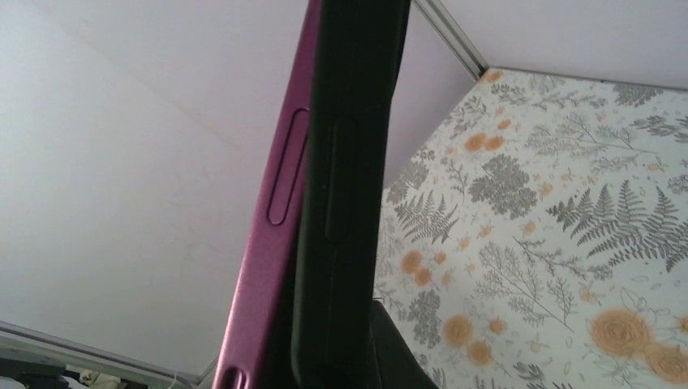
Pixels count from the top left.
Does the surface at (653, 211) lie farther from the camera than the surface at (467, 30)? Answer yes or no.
no
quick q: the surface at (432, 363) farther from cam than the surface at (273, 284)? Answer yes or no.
yes
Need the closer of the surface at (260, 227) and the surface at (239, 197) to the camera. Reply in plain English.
In the comparison between the surface at (260, 227) and the surface at (239, 197), the closer to the camera is the surface at (260, 227).
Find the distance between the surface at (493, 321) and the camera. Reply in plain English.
Looking through the camera, the surface at (493, 321) is about 418 millimetres away.
